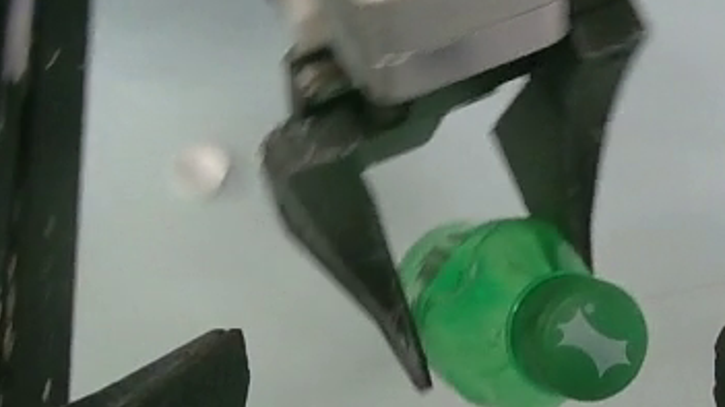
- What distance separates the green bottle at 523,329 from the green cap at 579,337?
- 16 millimeters
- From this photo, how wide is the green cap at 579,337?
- 34 millimeters
